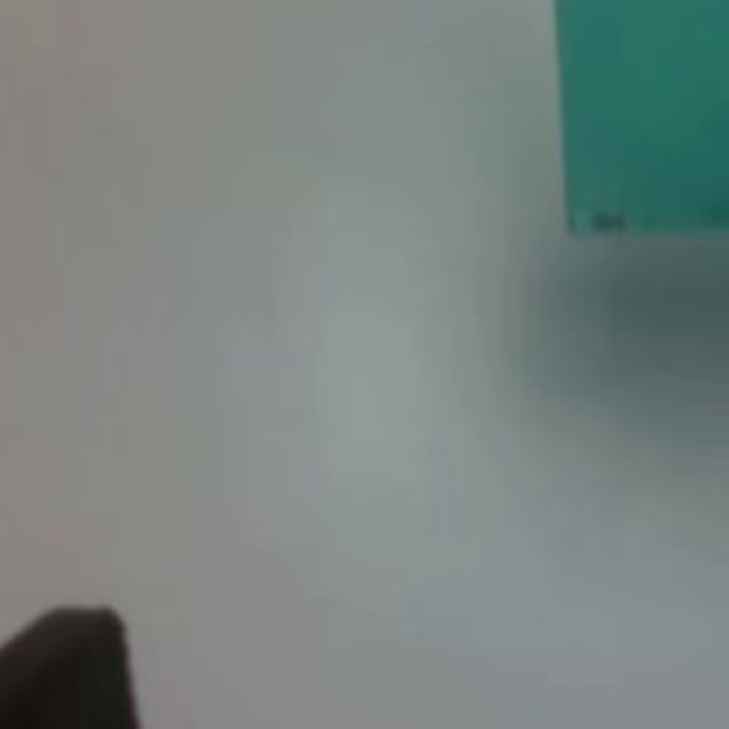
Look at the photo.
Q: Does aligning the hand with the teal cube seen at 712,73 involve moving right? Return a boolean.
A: True
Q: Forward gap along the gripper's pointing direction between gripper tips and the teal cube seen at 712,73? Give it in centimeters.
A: 8.4
